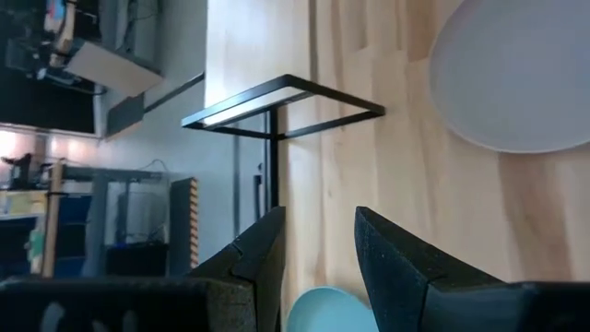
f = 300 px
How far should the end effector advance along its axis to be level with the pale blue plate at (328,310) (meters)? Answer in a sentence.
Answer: The forward distance from the fingertips along the approach axis to the pale blue plate at (328,310) is 0.231 meters.
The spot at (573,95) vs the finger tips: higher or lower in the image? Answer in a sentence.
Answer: In the image, the spot at (573,95) appears higher than the finger tips.
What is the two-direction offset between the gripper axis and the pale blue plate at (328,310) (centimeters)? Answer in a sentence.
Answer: In the gripper's frame, pointing the fingers straight at the pale blue plate at (328,310) calls for a shift of 3.4 centimeters right and 27.7 centimeters down.
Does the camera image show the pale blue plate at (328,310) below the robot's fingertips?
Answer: Yes.
